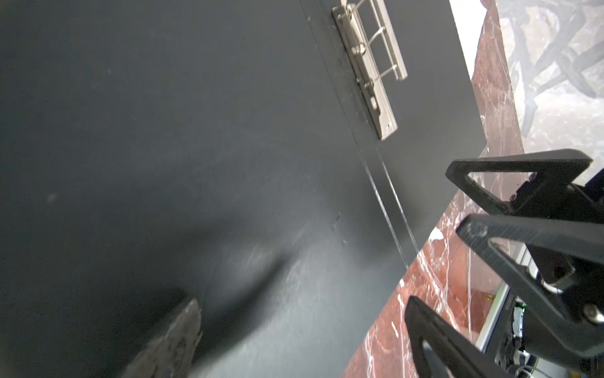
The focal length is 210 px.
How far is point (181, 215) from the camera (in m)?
0.10
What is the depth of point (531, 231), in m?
0.11
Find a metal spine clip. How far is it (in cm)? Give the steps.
Location: (357, 43)
Edges: (355, 75), (402, 58)
Size in the image = sqrt((402 - 355)**2 + (75 - 58)**2) = 50 px
Physical size ~ 3.8 cm
Distance from the camera = focal length * physical size / size in the image = 210 * 3.8 / 50 = 16.0 cm
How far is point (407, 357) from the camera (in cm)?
18.2
